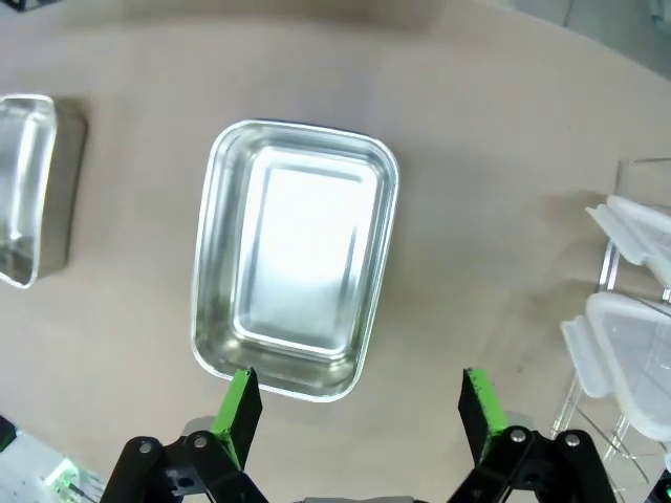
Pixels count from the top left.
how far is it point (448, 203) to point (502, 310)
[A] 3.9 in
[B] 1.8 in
A
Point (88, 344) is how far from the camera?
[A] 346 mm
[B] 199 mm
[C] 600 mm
A
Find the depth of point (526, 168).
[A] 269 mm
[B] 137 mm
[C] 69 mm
A
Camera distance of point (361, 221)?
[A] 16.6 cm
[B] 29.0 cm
B
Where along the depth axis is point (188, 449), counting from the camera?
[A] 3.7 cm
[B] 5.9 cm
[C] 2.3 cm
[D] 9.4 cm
D
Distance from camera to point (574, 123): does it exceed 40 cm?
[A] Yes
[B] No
B
